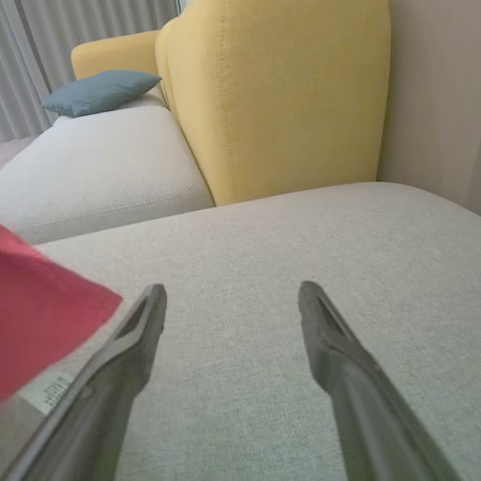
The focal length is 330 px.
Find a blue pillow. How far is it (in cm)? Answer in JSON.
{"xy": [100, 92], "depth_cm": 151.6}
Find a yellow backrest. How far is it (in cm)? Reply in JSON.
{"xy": [275, 65], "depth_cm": 48.0}
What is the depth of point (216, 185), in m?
0.651
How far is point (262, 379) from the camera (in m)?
0.223
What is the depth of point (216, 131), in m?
0.561
